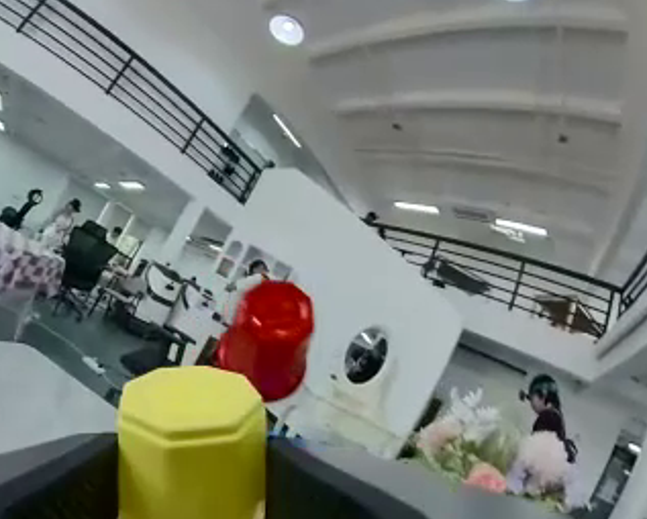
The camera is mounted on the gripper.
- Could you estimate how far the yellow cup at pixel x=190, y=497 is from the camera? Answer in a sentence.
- The camera sees the yellow cup at pixel x=190, y=497 at a depth of 0.083 metres.
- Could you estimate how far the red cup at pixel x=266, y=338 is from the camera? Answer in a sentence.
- The camera sees the red cup at pixel x=266, y=338 at a depth of 0.182 metres.
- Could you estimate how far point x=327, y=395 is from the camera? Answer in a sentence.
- The camera sees point x=327, y=395 at a depth of 2.741 metres.
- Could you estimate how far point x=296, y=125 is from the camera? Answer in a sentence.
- The camera sees point x=296, y=125 at a depth of 6.547 metres.
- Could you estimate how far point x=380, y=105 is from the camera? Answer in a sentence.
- The camera sees point x=380, y=105 at a depth of 6.600 metres.
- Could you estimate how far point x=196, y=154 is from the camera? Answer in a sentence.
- The camera sees point x=196, y=154 at a depth of 4.876 metres.
